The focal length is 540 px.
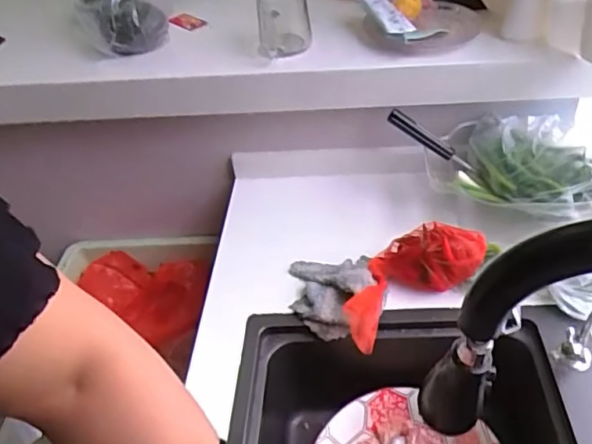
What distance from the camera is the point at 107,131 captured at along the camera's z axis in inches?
39.24

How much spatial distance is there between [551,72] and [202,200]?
64.6cm

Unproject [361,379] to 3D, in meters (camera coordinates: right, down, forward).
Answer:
(0.099, 0.232, 0.815)

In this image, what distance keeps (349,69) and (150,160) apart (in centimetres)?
41.5

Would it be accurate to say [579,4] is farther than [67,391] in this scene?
Yes

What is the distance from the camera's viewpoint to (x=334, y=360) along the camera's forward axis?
81.3cm

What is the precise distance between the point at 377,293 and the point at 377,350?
3.72 inches

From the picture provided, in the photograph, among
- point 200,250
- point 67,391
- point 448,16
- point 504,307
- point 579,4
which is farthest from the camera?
point 200,250

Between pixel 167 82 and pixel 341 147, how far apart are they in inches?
11.80

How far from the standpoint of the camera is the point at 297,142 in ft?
3.039

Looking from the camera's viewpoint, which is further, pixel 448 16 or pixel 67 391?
pixel 448 16

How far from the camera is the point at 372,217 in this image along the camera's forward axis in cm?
95.6

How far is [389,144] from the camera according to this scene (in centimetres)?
92.3

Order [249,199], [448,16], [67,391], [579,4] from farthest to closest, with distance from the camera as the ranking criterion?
[249,199]
[448,16]
[579,4]
[67,391]

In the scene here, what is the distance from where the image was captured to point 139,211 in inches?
42.62

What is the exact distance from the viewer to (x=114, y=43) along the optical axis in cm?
85.5

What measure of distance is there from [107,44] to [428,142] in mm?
520

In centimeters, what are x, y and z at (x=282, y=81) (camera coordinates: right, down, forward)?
(-1.9, -21.2, 81.9)

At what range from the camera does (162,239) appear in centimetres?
110.1

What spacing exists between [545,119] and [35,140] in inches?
34.20

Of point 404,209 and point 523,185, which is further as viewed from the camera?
point 404,209

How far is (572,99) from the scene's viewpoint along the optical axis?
0.810 metres

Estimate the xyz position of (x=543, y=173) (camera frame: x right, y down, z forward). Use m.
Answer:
(0.358, -0.070, 0.752)
